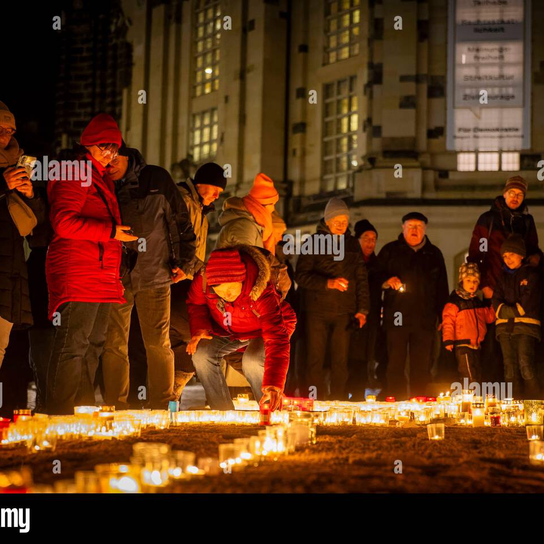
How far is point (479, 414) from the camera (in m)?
7.660
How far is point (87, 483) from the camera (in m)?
4.250
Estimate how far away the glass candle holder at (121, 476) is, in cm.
429.3
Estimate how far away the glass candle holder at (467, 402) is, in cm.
827.3
